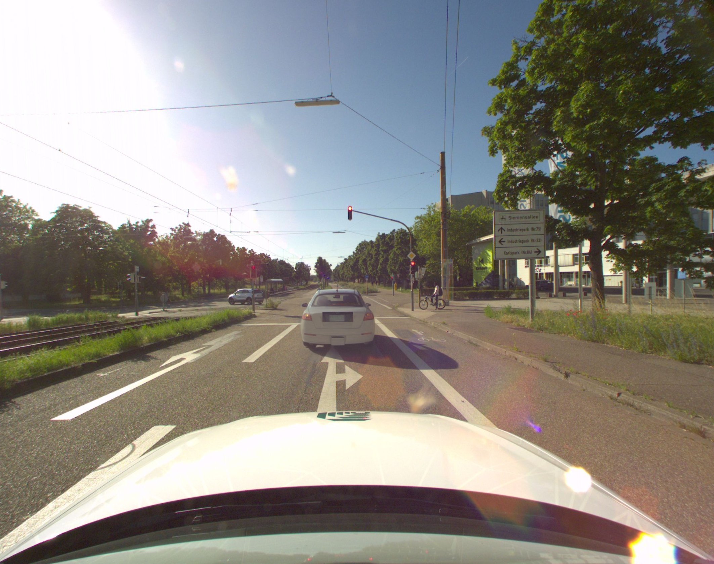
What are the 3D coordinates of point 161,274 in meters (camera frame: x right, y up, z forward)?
(-32.35, 1.17, 51.99)

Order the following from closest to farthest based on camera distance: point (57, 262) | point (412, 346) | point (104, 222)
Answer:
point (412, 346) < point (57, 262) < point (104, 222)

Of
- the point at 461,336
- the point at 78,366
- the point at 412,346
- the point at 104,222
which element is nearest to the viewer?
the point at 78,366

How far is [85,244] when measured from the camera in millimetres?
37810

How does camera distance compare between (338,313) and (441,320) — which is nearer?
(338,313)

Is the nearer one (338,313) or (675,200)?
(338,313)

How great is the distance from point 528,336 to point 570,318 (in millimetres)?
1524

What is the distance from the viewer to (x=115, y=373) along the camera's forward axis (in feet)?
19.0

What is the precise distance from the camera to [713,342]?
623 cm

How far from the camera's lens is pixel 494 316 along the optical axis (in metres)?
15.1

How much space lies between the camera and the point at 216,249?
66677 millimetres

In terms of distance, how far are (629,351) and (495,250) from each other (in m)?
5.79

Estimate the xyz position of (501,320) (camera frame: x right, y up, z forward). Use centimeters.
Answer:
(597, -160, 1381)

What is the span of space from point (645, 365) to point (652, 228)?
11.8m

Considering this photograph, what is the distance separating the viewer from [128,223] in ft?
140

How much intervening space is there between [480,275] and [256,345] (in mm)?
50543

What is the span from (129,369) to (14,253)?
176ft

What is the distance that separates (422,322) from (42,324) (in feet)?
55.1

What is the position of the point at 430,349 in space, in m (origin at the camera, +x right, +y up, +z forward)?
(1.78, -1.64, 8.05)

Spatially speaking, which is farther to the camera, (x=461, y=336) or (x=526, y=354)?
(x=461, y=336)

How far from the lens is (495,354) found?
24.8 feet

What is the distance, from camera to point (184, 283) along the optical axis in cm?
5692

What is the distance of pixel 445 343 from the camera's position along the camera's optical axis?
8956 mm
